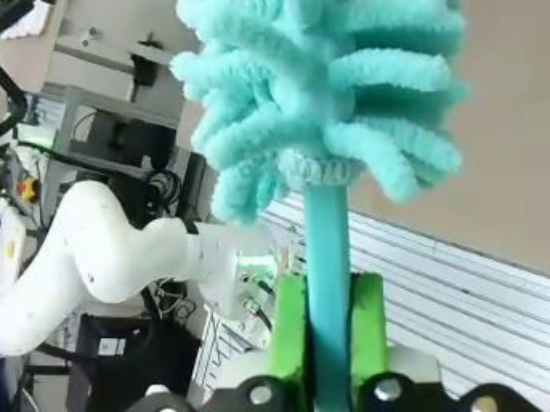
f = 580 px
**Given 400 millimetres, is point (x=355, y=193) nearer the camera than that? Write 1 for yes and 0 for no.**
0

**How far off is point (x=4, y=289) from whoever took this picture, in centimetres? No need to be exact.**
around 235 centimetres

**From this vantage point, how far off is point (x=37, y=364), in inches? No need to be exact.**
around 119 inches

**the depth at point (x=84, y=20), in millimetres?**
around 4482 millimetres

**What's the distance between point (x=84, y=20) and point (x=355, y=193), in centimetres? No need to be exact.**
around 431 centimetres

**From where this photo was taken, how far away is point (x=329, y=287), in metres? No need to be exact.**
around 0.13 metres

